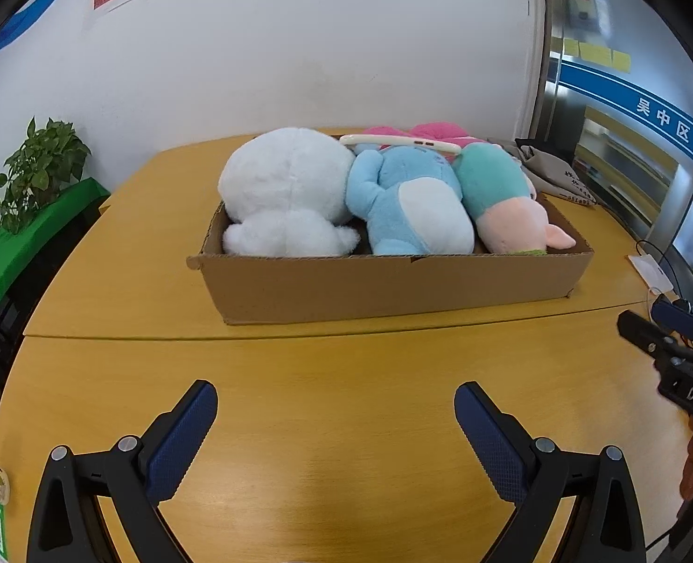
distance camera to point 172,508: 13.6 centimeters
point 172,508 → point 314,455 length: 12.8 centimeters
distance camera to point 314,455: 18.4 centimeters
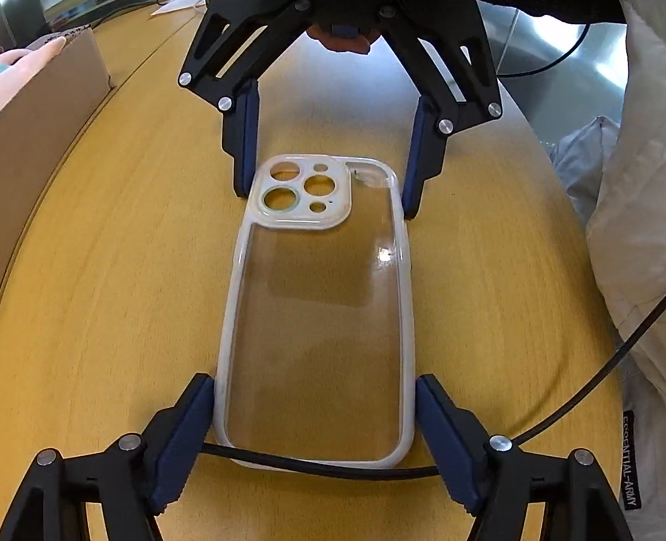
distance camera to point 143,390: 11.1 centimeters
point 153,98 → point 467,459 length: 31.2 centimeters
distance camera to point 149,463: 5.8 centimeters
